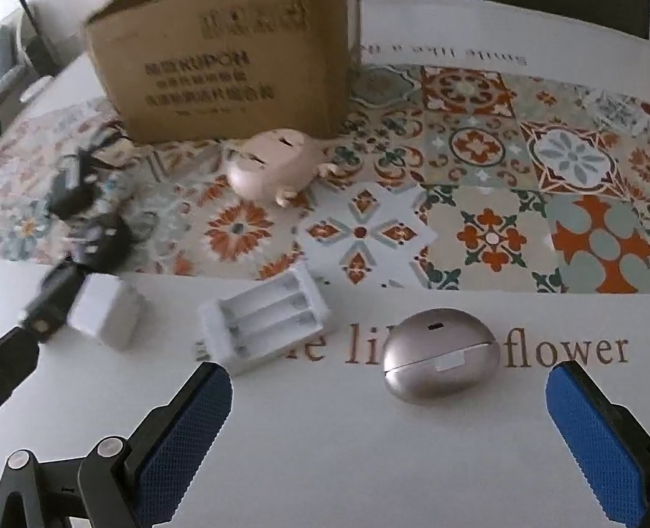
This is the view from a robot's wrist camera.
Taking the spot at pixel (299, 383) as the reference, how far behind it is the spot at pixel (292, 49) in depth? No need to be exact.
3 centimetres behind.
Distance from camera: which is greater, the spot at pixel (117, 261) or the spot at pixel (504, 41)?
Farther: the spot at pixel (504, 41)
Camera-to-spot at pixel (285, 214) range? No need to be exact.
Around 28 centimetres.
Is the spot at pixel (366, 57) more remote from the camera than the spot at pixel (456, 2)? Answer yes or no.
No
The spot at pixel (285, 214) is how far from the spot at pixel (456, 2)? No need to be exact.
roughly 55 centimetres
